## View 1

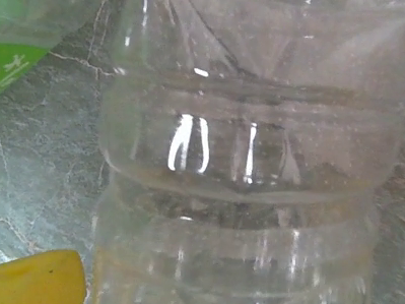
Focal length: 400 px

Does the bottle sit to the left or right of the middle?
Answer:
right
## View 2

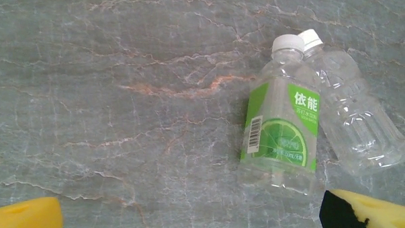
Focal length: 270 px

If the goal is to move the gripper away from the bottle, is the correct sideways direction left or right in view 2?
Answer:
left
